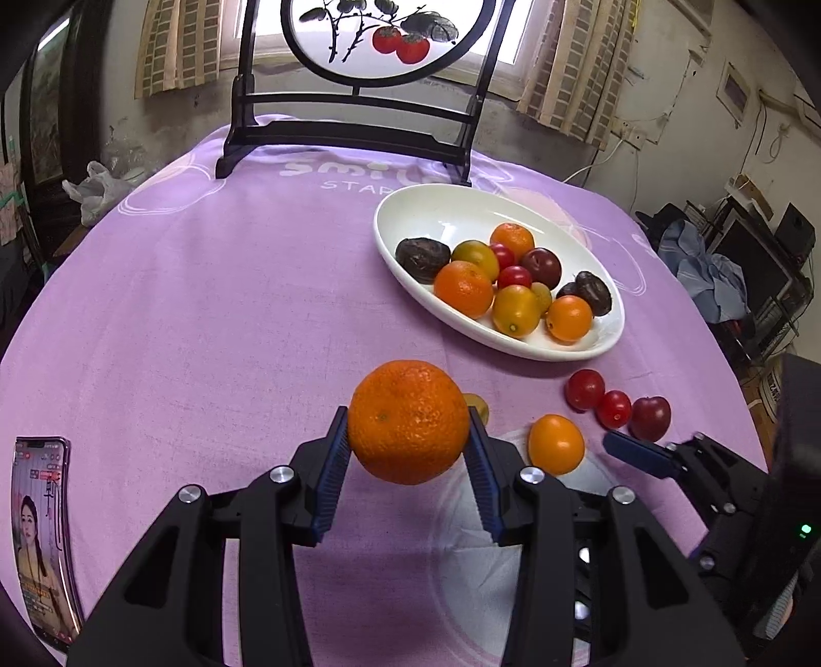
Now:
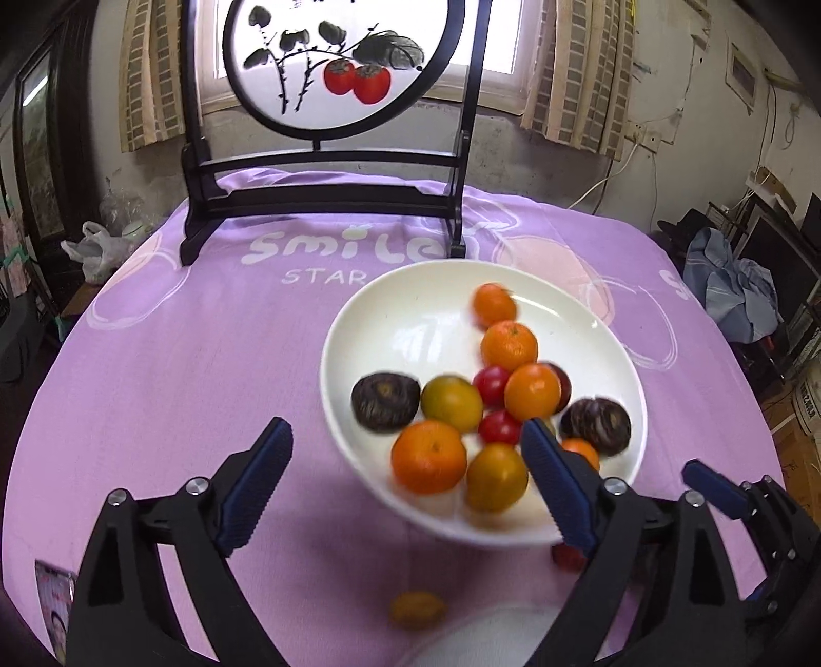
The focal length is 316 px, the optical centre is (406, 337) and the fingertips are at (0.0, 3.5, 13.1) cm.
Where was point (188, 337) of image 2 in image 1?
[235, 217]
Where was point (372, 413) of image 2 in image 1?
[415, 259]
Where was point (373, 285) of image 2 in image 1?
[405, 190]
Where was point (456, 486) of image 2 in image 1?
[483, 319]
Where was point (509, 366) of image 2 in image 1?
[514, 249]
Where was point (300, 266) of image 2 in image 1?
[336, 179]
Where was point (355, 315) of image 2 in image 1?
[392, 207]
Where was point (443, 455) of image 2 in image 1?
[478, 280]
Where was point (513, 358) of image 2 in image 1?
[517, 245]
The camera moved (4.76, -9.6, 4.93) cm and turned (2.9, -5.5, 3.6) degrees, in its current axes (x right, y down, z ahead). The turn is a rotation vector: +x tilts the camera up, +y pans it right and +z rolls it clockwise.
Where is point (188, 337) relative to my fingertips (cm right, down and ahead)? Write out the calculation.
In image 1: (235, 217)
Lens distortion: too large to triangulate
Depth by eye ≈ 24.1 cm
Right of the camera ≈ -20.1 cm
Down from the camera ≈ -0.1 cm
Offset = (right, down, depth) − fingertips = (-20.1, -0.1, 24.1) − (0.0, 3.5, 13.1) = (-20.1, -3.6, 11.0) cm
Is that point where the fingertips would close? no
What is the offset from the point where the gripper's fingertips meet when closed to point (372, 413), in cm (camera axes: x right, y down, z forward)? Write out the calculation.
In image 1: (415, 259)
Lens distortion: small
Corrected for the turn = (415, 259) rotated by (-2.9, 5.5, -3.6) degrees = (441, 274)
Parallax in y = 274 − 413 = -139 px
Pixels from centre = 274 − 337 = -63 px
Depth = (focal length × move down − pixels from centre × move ahead) / parallax = (316 × (-9.6) − (-63) × 4.93) / (-139) = (-3033.6 − (-310.59)) / (-139) = -2723.01 / (-139) = 19.6 cm
Right of the camera = (x − centre x) × depth / focal length = (372 − 406) × 19.6 / 316 = -2.1 cm
Down from the camera = (y − centre y) × depth / focal length = (413 − 337) × 19.6 / 316 = 4.7 cm
Offset = (right, down, depth) − fingertips = (-2.1, 4.7, 19.6) − (0.0, 3.5, 13.1) = (-2.1, 1.2, 6.5) cm
Is that point where the fingertips would close? no
